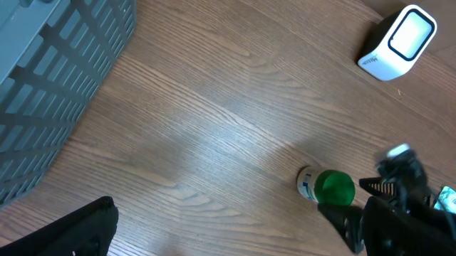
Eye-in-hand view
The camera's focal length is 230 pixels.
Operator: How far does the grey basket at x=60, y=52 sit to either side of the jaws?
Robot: Around 5.7 inches left.
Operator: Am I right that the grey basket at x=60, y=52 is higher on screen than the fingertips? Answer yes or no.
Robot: Yes.
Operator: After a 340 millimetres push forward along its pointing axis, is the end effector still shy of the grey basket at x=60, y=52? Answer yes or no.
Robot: No
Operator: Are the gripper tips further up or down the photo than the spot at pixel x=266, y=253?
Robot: The gripper tips are further up in the photo.
